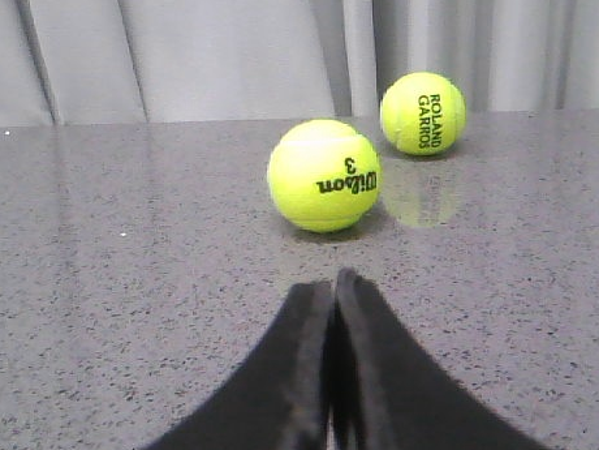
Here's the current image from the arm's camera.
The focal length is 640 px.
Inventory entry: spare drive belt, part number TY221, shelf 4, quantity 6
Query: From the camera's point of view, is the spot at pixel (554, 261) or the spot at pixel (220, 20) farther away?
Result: spot at pixel (220, 20)
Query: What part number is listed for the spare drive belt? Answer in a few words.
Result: TY221
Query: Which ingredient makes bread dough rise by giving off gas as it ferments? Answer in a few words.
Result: Yeast
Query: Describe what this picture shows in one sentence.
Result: Two bright yellow-green tennis balls sit on a speckled grey surface in front of a pale backdrop, with a dark, blurry gripper at the bottom.
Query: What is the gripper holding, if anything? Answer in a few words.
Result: It isn't holding anything.
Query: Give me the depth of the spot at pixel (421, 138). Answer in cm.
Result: 47.6
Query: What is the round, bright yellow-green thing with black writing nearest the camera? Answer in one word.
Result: Ball
